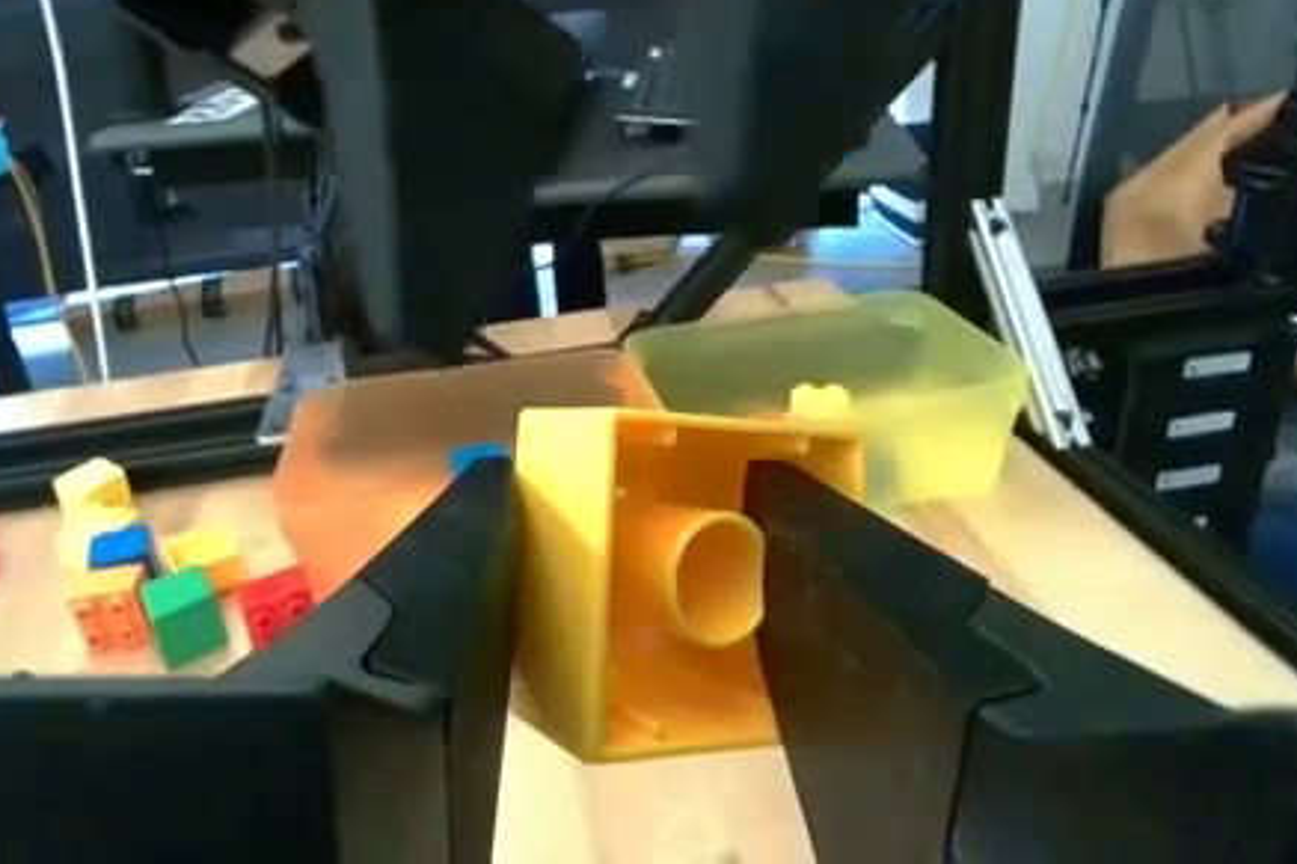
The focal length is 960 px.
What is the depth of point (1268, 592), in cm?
40.2
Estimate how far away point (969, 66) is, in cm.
54.3
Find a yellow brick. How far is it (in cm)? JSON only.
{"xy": [90, 488], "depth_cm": 54.8}
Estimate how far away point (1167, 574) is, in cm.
42.4
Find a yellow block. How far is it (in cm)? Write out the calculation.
Location: (639, 601)
Edge pixels: (690, 417), (690, 749)
Apparent span = 749 - 417 = 332 px
Actual span: about 3.1 cm
Depth = focal length * actual span / apparent span = 960 * 3.1 / 332 = 9.0 cm
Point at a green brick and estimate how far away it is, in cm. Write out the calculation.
Location: (176, 595)
Edge pixels: (170, 573), (198, 658)
Apparent span = sqrt((198 - 170)^2 + (658 - 573)^2) = 89 px
Actual span: about 4.1 cm
Depth = focal length * actual span / apparent span = 960 * 4.1 / 89 = 44.2 cm
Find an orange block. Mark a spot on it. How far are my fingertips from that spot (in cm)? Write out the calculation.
Where the fingertips would meet: at (608, 507), depth: about 11.0 cm
Orange block: at (105, 592), depth: about 45.2 cm
Forward = object depth - fingertip depth = 45.2 - 11.0 = 34.2 cm
Right of the fingertips: about -20.6 cm
Down from the fingertips: about 10.0 cm
Straight-line distance = sqrt(forward^2 + right^2 + down^2) = sqrt(34.2^2 + (-20.6)^2 + 10.0^2) = 41.2 cm
